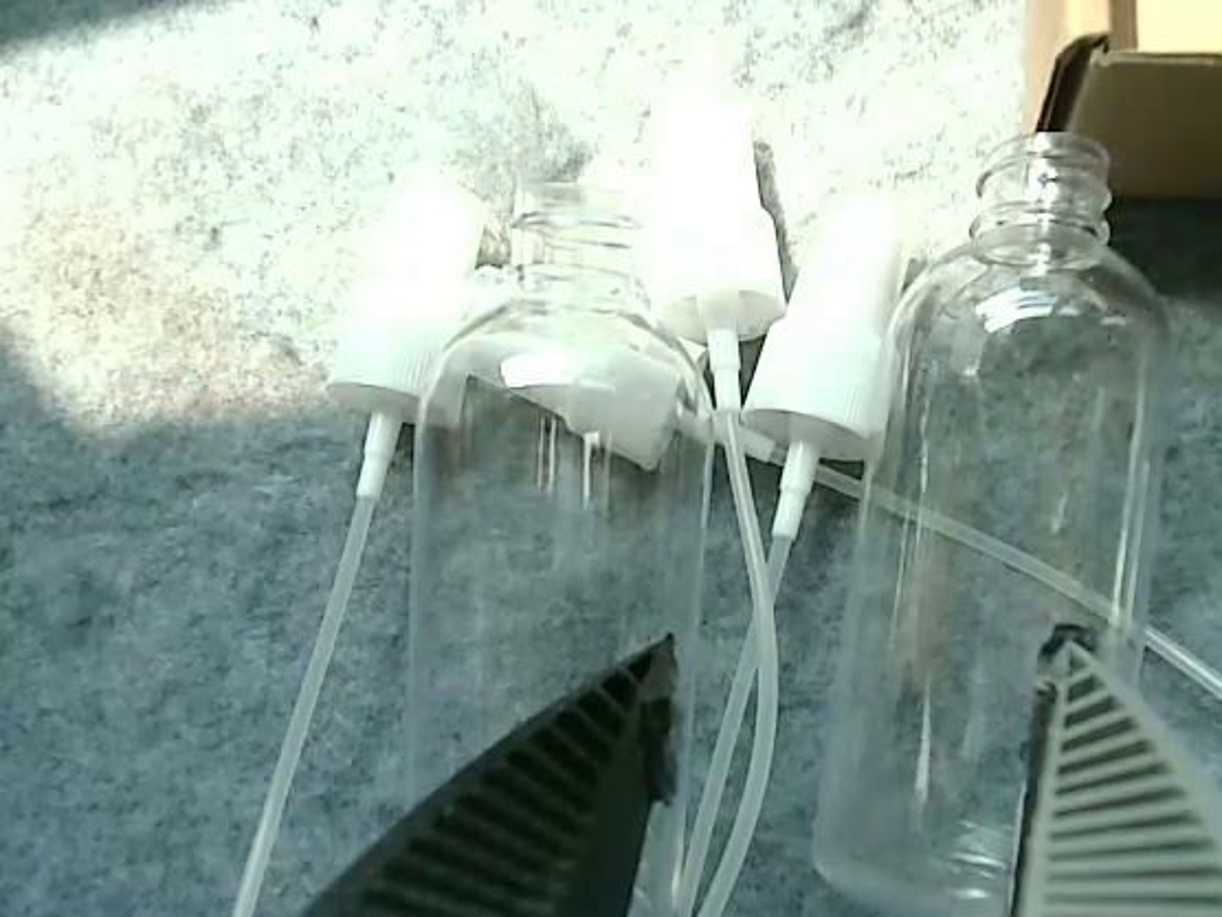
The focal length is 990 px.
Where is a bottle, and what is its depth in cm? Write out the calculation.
Pixel: (1027, 339)
Edges: (863, 508), (1147, 551)
Size in the image = sqrt((1147 - 863)^2 + (551 - 508)^2) = 287 px
Real size: about 4.7 cm
Depth = focal length * real size / size in the image = 990 * 4.7 / 287 = 16.2 cm
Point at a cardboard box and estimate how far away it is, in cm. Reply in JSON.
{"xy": [1214, 97], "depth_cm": 13.9}
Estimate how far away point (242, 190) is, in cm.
20.4
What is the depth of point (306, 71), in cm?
20.6
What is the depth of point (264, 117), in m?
0.21
